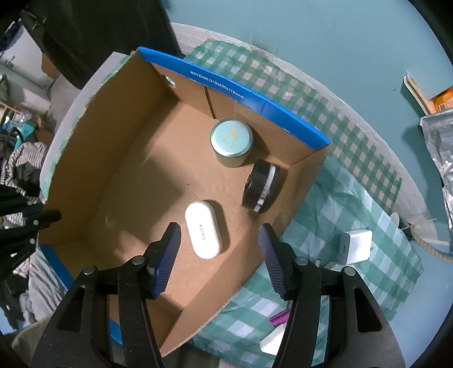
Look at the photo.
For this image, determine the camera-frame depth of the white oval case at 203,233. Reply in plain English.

Roughly 7.9in.

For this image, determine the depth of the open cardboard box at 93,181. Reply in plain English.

Roughly 8.3in.

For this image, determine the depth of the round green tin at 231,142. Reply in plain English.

Roughly 6.7in.

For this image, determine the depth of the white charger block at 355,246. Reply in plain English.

Roughly 7.1in.

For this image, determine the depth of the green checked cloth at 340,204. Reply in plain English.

Roughly 8.4in.

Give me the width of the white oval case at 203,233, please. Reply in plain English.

Roughly 1.5in.

